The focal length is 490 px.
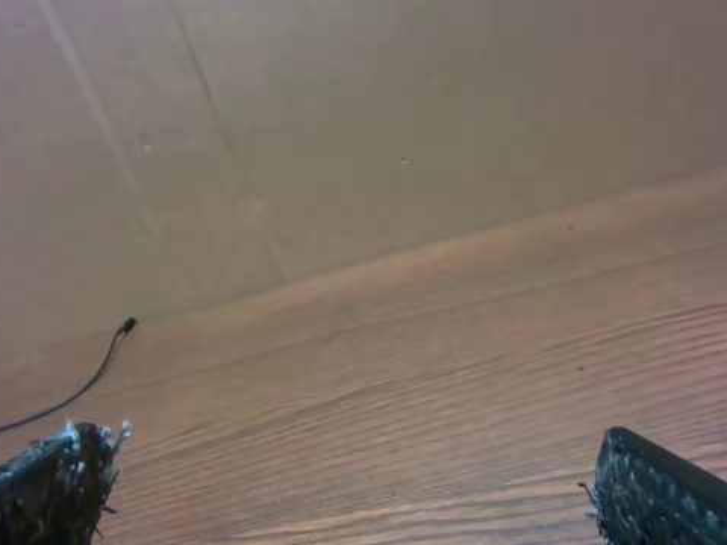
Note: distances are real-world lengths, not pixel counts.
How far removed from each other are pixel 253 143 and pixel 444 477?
435mm

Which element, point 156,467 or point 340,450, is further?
point 156,467

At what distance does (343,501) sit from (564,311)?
0.240 meters

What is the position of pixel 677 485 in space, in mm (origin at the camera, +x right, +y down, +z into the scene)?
(47, 32, 73)

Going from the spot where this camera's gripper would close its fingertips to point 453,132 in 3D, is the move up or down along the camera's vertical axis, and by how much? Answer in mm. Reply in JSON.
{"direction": "up", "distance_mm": 198}

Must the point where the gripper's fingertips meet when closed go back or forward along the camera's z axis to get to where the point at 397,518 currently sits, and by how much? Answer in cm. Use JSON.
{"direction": "forward", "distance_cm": 19.7}

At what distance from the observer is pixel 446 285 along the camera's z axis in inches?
20.49

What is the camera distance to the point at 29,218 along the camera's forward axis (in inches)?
24.93

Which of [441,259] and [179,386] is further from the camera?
[441,259]

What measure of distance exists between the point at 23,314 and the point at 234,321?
0.340 m

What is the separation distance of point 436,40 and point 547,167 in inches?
7.73

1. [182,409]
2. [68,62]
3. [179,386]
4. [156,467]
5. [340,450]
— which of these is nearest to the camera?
[340,450]

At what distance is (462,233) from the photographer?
622mm

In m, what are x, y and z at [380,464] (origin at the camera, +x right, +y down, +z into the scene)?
(0.012, 0.130, 0.333)

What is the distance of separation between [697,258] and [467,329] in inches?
8.25

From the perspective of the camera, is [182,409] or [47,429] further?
[47,429]

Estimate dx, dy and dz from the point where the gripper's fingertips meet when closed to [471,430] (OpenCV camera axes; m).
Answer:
(0.074, 0.073, 0.239)

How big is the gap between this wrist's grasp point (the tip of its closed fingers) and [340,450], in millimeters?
278

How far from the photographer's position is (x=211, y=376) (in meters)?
0.504

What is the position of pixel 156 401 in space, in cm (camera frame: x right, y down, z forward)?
(-20.8, 13.0, 49.1)

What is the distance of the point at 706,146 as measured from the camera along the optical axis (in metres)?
0.570

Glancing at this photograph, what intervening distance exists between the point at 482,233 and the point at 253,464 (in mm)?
379

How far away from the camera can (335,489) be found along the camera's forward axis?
325mm

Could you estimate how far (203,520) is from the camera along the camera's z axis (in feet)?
1.107

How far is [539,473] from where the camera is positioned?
29.0cm

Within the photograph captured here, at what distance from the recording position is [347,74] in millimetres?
547

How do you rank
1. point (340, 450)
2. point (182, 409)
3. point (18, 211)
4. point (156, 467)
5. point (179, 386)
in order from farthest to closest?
point (18, 211) > point (179, 386) > point (182, 409) > point (156, 467) > point (340, 450)
